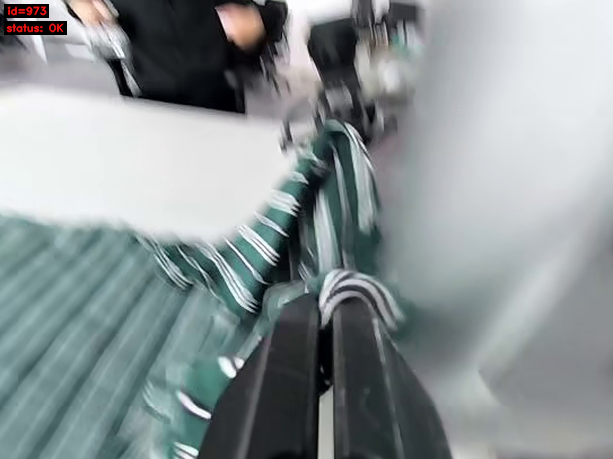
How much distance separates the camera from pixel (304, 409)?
5.5 centimetres.

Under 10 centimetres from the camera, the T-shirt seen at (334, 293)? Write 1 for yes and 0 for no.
1

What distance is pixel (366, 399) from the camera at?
5.5 centimetres.

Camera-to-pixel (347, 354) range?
6.3 centimetres.

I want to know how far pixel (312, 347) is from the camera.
6.7 centimetres.

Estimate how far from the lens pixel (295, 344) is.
6.7 centimetres.

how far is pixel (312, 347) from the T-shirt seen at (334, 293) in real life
2.2 centimetres.

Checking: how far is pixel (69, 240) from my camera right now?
34.8 centimetres.

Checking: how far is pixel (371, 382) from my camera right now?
5.8 centimetres.

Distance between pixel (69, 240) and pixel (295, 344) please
36.6 centimetres.

